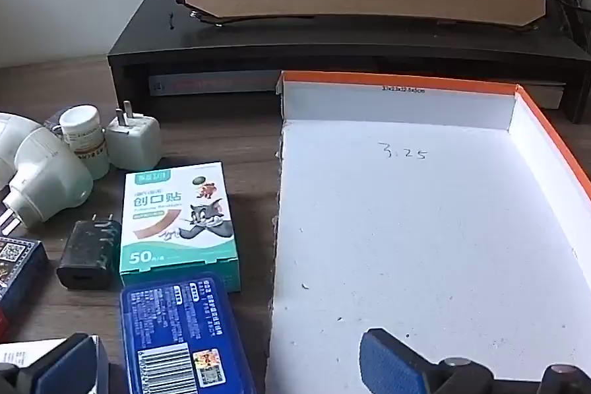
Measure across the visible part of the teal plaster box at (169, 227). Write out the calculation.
Actual size ≈ 7.1 cm
Edges: (122, 227), (233, 227)
Size in pixels = 233 − 122 = 111 px
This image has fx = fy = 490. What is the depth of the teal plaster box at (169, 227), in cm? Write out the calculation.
Distance = focal length × actual size / size in pixels = 490 × 7.1 / 111 = 31.3 cm
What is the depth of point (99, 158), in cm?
39.1
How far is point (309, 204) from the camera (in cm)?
35.4
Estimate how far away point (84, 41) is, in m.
0.622
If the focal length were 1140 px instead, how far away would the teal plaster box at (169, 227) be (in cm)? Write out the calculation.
Distance = focal length × actual size / size in pixels = 1140 × 7.1 / 111 = 72.9 cm
